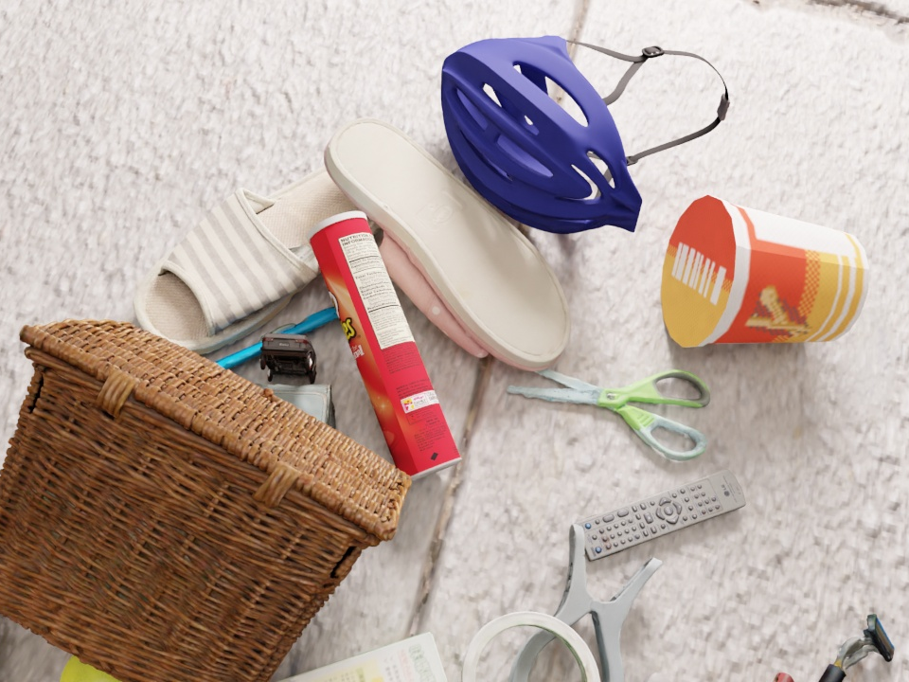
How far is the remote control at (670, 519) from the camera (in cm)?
68.1
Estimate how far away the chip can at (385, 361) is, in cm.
69.2
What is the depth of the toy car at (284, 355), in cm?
68.8
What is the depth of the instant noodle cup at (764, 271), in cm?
72.0
